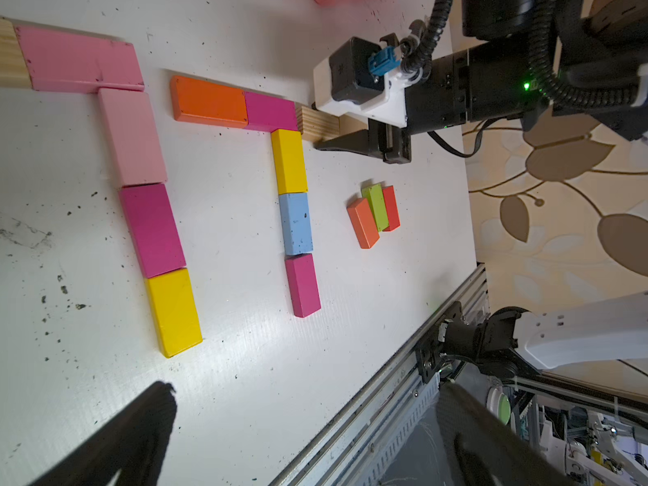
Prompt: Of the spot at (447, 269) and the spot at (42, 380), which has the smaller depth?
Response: the spot at (42, 380)

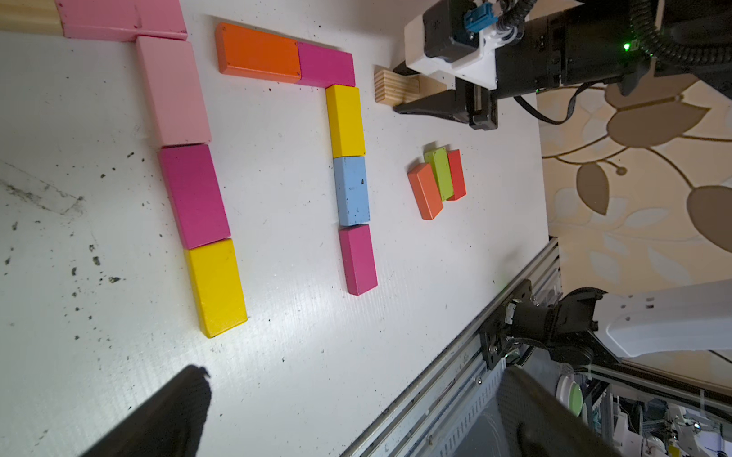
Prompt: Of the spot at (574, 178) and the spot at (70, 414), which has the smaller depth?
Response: the spot at (70, 414)

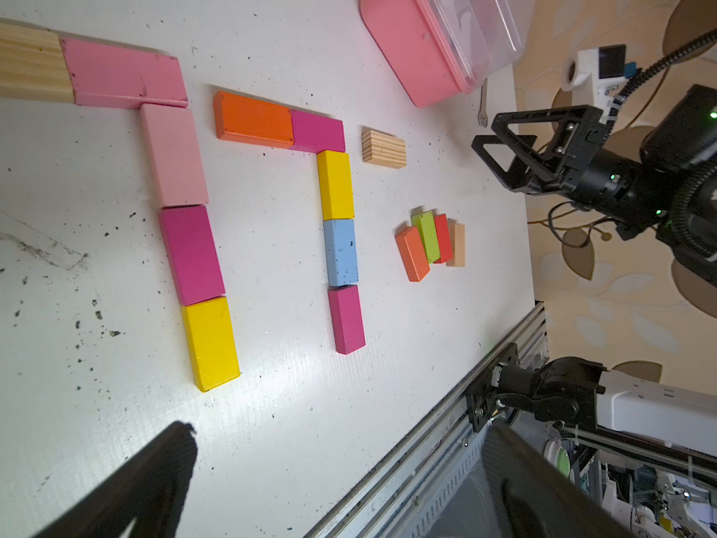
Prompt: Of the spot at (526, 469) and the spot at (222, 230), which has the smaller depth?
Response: the spot at (526, 469)

